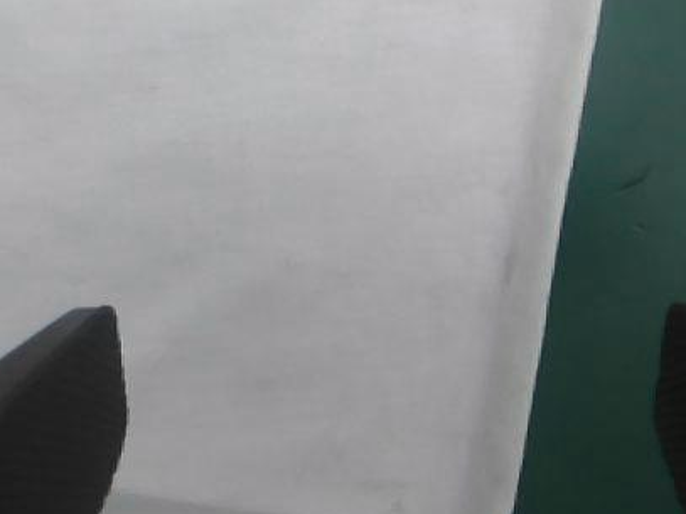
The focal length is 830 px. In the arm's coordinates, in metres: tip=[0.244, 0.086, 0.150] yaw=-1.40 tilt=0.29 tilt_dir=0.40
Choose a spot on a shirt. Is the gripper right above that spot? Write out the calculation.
Shirt: pixel (211, 118)
Going straight down, the gripper lands at: (401, 260)
Gap right in the picture ≈ -0.044 m
Gap up in the picture ≈ 0.033 m
Picture right, in the arm's axes = (cos(yaw), sin(yaw)) = (cos(-1.40), sin(-1.40)) = (0.170, -0.985)
Picture up, in the arm's axes = (-sin(yaw), cos(yaw)) = (0.985, 0.170)
Move = gap right × picture right + gap up × picture up = -0.044 × (0.170, -0.985) + 0.033 × (0.985, 0.170) = (0.025, 0.049) m
Target = tip + move = (0.244, 0.086) + (0.025, 0.049) = (0.269, 0.135) m
Distance to move = √(0.025² + 0.049²) = 0.055 m
Lined up (within 0.02 m)? 0.055 ≥ 0.02, so no
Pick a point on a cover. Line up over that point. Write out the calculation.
Cover: pixel (243, 152)
Going straight down, the gripper lands at: (401, 260)
Gap right in the picture ≈ -0.036 m
Gap up in the picture ≈ 0.025 m
Picture right, in the arm's axes = (cos(yaw), sin(yaw)) = (cos(-1.40), sin(-1.40)) = (0.170, -0.985)
Picture up, in the arm's axes = (-sin(yaw), cos(yaw)) = (0.985, 0.170)
Move = gap right × picture right + gap up × picture up = -0.036 × (0.170, -0.985) + 0.025 × (0.985, 0.170) = (0.019, 0.040) m
Target = tip + move = (0.244, 0.086) + (0.019, 0.040) = (0.263, 0.126) m
Distance to move = √(0.019² + 0.040²) = 0.044 m
Already lined up (within 0.02 m)? 0.044 ≥ 0.02, so no
